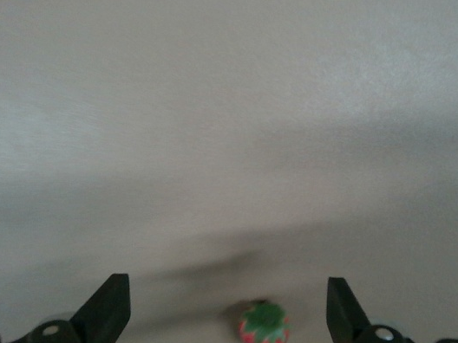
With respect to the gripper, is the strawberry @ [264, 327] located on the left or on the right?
Right.
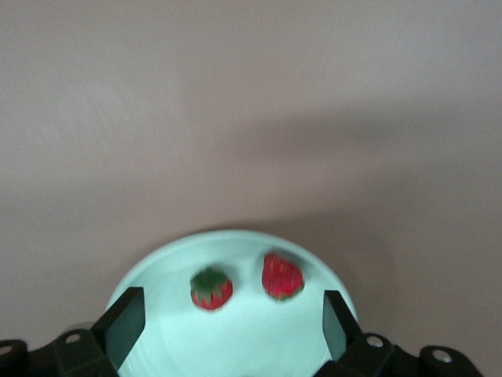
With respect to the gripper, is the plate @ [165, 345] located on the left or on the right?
Left.
